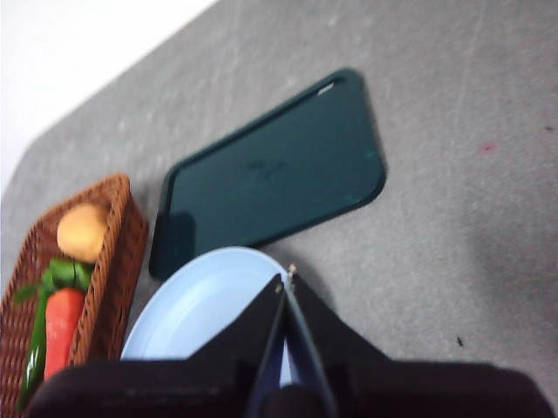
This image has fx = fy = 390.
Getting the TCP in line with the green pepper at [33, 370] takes 26.3 cm left and 23.4 cm down.
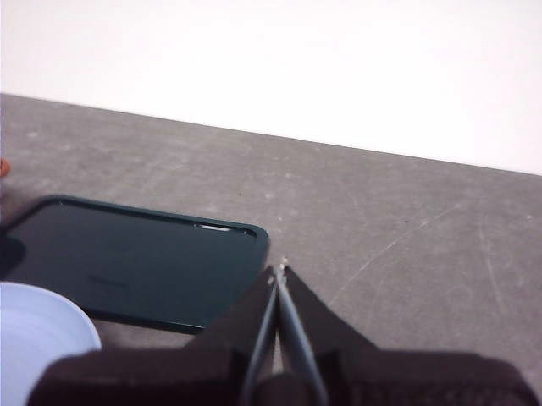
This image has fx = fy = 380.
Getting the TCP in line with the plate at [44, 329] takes 17.2 cm left and 11.8 cm down.
